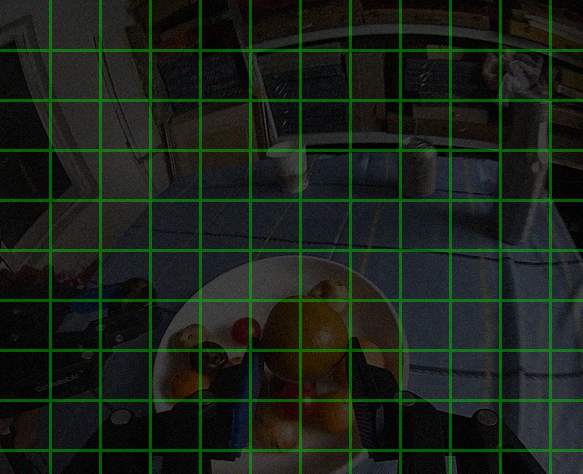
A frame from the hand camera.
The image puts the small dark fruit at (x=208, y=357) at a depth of 24.1 centimetres.
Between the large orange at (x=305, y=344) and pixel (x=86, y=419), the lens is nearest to the large orange at (x=305, y=344).
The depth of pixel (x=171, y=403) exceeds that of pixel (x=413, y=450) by 18.5 centimetres.
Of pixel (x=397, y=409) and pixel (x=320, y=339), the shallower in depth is pixel (x=397, y=409).
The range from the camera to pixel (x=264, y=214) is 49.6 centimetres.
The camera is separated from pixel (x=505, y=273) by 27.8 centimetres.
